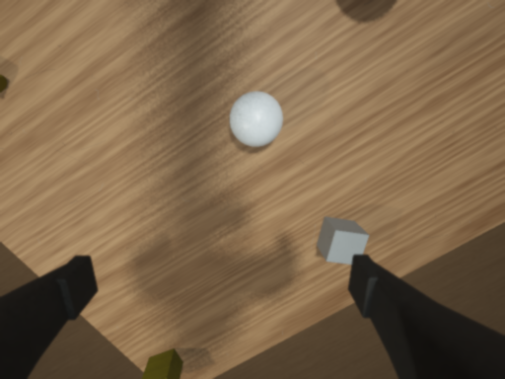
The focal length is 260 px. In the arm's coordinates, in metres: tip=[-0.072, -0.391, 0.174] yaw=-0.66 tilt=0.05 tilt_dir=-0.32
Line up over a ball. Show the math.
Ball: pixel (255, 118)
Going straight down, the gripper lands at: (230, 177)
Error right in the picture: about 0.020 m
Error up in the picture: about 0.055 m
Picture right, in the arm's axes = (cos(yaw), sin(yaw)) = (cos(-0.66), sin(-0.66)) = (0.790, -0.613)
Picture up, in the arm's axes = (-sin(yaw), cos(yaw)) = (0.613, 0.790)
Move = error right * picture right + error up * picture up = 0.020 * (0.790, -0.613) + 0.055 * (0.613, 0.790) = (0.050, 0.031) m
New position = tip + move = (-0.072, -0.391) + (0.050, 0.031) = (-0.022, -0.360) m
Length of the move = sqrt(0.050^2 + 0.031^2) = 0.059 m
Already lined up (within 0.02 m)? 0.059 >= 0.02, so no
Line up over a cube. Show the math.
Cube: pixel (341, 240)
Going straight down, the gripper lands at: (230, 177)
Error right in the picture: about 0.100 m
Error up in the picture: about -0.052 m
Picture right, in the arm's axes = (cos(yaw), sin(yaw)) = (cos(-0.66), sin(-0.66)) = (0.790, -0.613)
Picture up, in the arm's axes = (-sin(yaw), cos(yaw)) = (0.613, 0.790)
Move = error right * picture right + error up * picture up = 0.100 * (0.790, -0.613) + (-0.052) * (0.613, 0.790) = (0.047, -0.102) m
New position = tip + move = (-0.072, -0.391) + (0.047, -0.102) = (-0.025, -0.493) m
Length of the move = sqrt(0.047^2 + (-0.102)^2) = 0.112 m
Already lined up (within 0.02 m)? 0.112 >= 0.02, so no
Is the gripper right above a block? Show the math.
Block: pixel (164, 366)
Going straight down, the gripper lands at: (230, 177)
Error right in the picture: about -0.077 m
Error up in the picture: about -0.206 m
Picture right, in the arm's axes = (cos(yaw), sin(yaw)) = (cos(-0.66), sin(-0.66)) = (0.790, -0.613)
Picture up, in the arm's axes = (-sin(yaw), cos(yaw)) = (0.613, 0.790)
Move = error right * picture right + error up * picture up = -0.077 * (0.790, -0.613) + (-0.206) * (0.613, 0.790) = (-0.187, -0.116) m
New position = tip + move = (-0.072, -0.391) + (-0.187, -0.116) = (-0.259, -0.507) m
Length of the move = sqrt((-0.187)^2 + (-0.116)^2) = 0.220 m
Lined up (within 0.02 m)? 0.220 >= 0.02, so no
